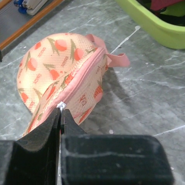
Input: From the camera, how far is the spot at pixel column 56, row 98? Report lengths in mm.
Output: 147 millimetres.
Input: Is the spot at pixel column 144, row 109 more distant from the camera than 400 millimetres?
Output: Nope.
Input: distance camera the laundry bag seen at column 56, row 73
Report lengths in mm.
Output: 191 millimetres.
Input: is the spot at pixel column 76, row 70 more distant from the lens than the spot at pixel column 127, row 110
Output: Nope.
